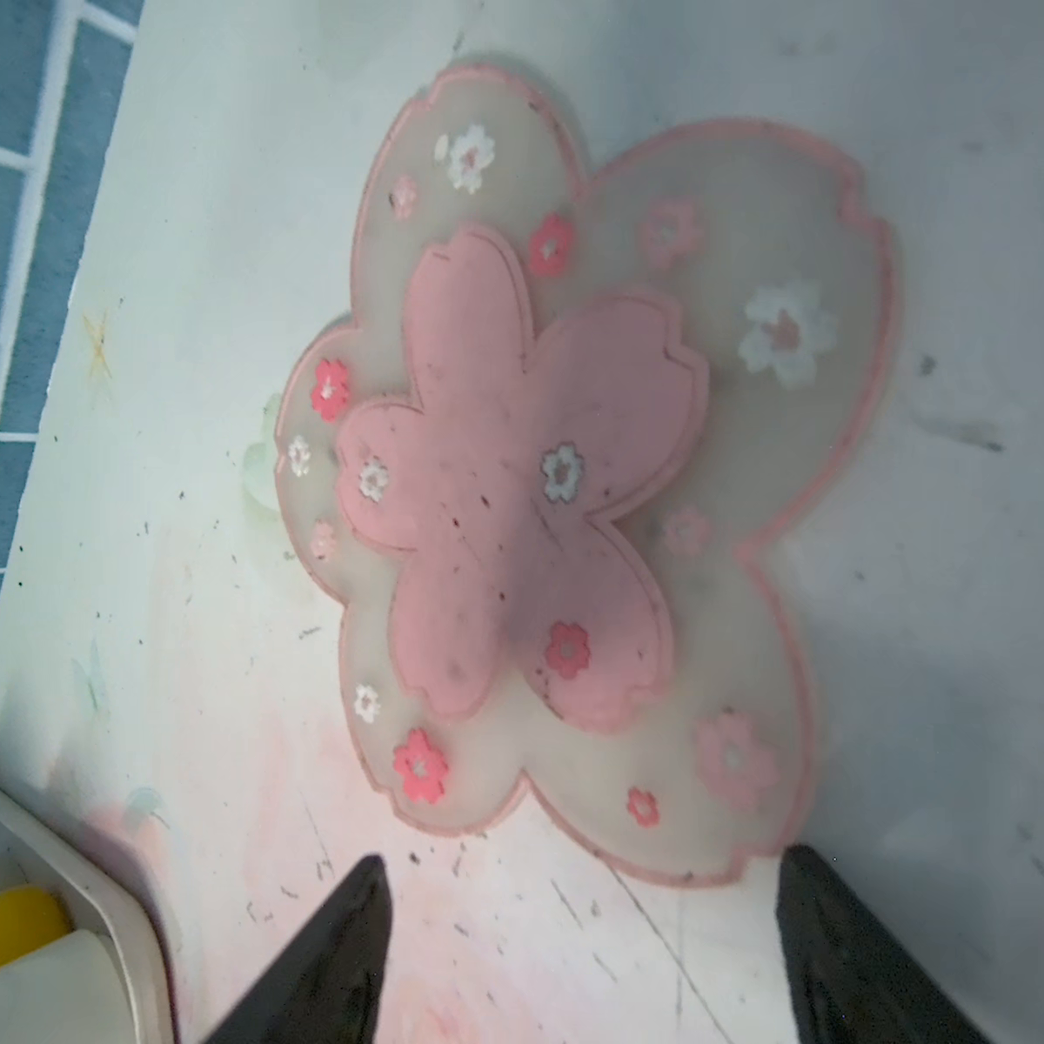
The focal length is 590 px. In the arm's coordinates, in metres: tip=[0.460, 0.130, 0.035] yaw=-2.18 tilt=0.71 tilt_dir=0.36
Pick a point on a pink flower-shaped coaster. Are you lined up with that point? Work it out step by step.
Pink flower-shaped coaster: at (591, 393)
Spot straight below the gripper: (639, 816)
Error right in the picture ~ -0.011 m
Error up in the picture ~ 0.074 m
Picture right, in the arm's axes = (cos(yaw), sin(yaw)) = (cos(-2.18), sin(-2.18)) = (-0.572, -0.820)
Picture up, in the arm's axes = (-sin(yaw), cos(yaw)) = (0.820, -0.572)
Move = error right * picture right + error up * picture up = -0.011 * (-0.572, -0.820) + 0.074 * (0.820, -0.572) = (0.067, -0.033) m
Target = tip + move = (0.460, 0.130) + (0.067, -0.033) = (0.527, 0.097) m
Distance to move = sqrt(0.067**2 + (-0.033)**2) = 0.075 m
Lined up (within 0.02 m)? 0.075 >= 0.02, so no
